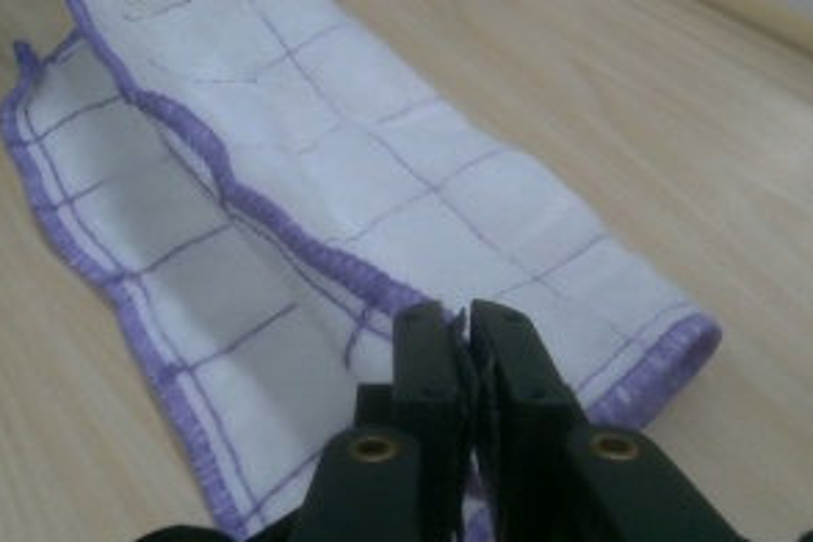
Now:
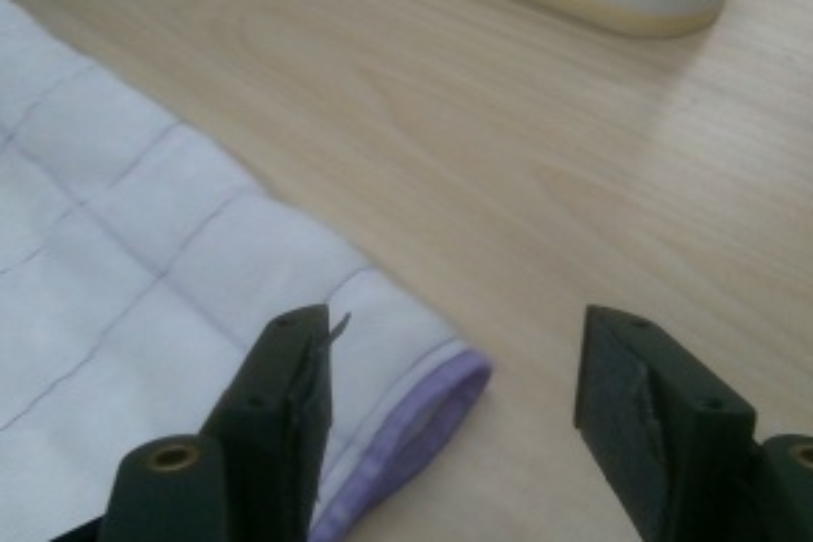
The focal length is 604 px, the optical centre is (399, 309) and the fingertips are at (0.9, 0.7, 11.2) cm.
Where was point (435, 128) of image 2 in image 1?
[646, 129]
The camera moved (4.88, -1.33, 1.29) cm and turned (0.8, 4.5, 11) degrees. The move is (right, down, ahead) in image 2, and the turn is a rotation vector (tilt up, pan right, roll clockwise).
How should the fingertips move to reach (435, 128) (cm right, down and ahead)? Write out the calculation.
Match in image 1: (646, 129)
Lens distortion: small
Corrected for the turn = (646, 129) rotated by (-0.8, -4.5, -11) degrees = (555, 105)
Disparity in x = 555 − 435 = 120 px
Pixels from centre = 555 − 399 = 156 px
Depth = (focal length × move right − pixels from centre × move ahead) ÷ disparity = (604 × 4.88 − 156 × 1.29) ÷ 120 = (2947.52 − 201.24) ÷ 120 = 2746.28 ÷ 120 = 22.9 cm
Right of the camera = (x − centre x) × depth ÷ focal length = (435 − 399) × 22.9 ÷ 604 = 1.4 cm
Down from the camera = (y − centre y) × depth ÷ focal length = (128 − 309) × 22.9 ÷ 604 = -6.9 cm
From the fingertips = (right, down, depth) − fingertips = (1.4, -6.9, 22.9) − (0.9, 0.7, 11.2) = (0.5, -7.6, 11.7) cm
Would closing now pinch that exact spot? no
